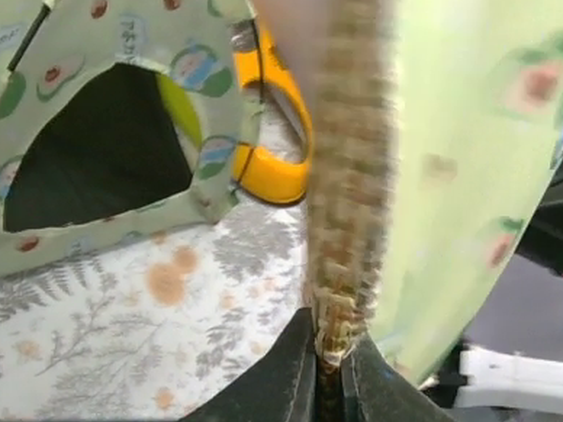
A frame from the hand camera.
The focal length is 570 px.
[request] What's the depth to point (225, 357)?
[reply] 61.0 centimetres
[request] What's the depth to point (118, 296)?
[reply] 55.7 centimetres
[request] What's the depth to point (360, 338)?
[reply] 11.5 centimetres
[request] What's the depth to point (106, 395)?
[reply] 50.8 centimetres
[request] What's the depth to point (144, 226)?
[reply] 59.9 centimetres
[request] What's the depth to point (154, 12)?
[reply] 44.5 centimetres
